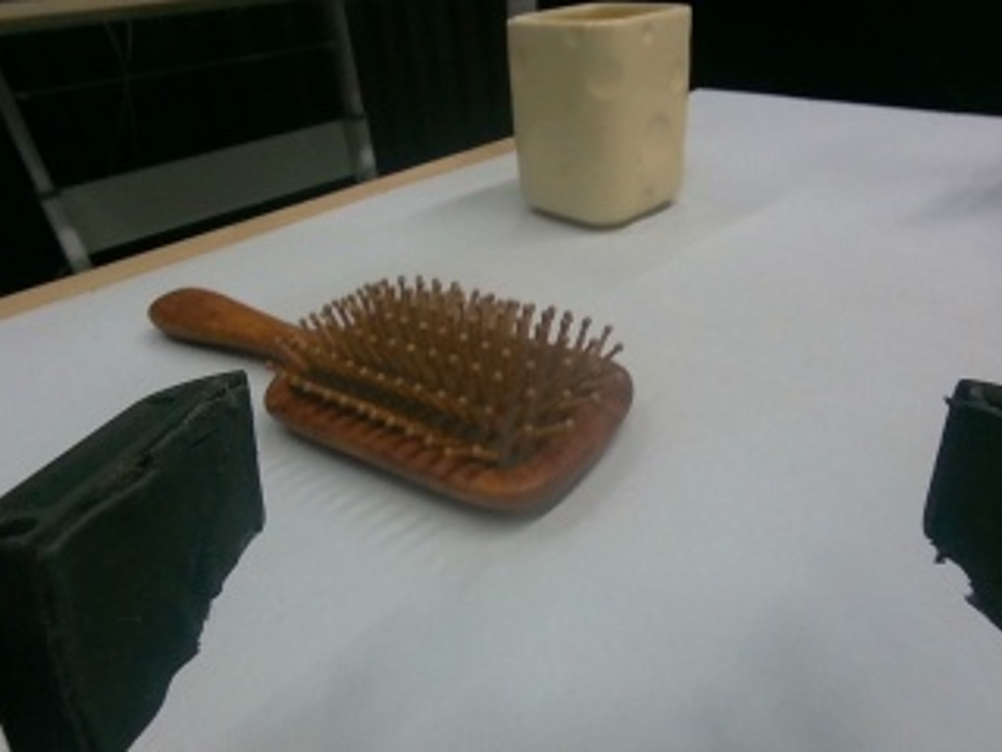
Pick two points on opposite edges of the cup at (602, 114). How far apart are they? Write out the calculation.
Real size ≈ 9.8 cm
Endpoints: (515, 114), (684, 114)
Size in the image = 684 - 515 = 169 px
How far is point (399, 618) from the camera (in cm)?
18.1
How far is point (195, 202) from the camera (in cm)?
167.0
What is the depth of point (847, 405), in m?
0.245
